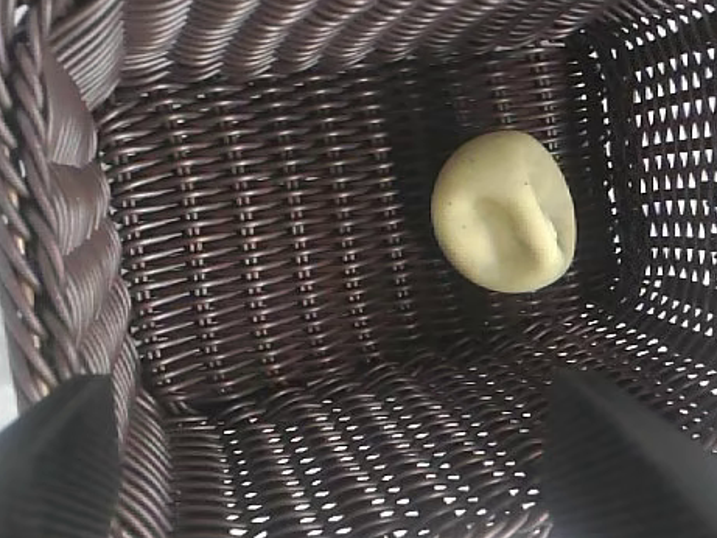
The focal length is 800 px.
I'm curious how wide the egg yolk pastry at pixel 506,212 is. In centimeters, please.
5.6 cm.

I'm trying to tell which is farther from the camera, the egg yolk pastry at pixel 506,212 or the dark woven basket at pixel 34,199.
The egg yolk pastry.

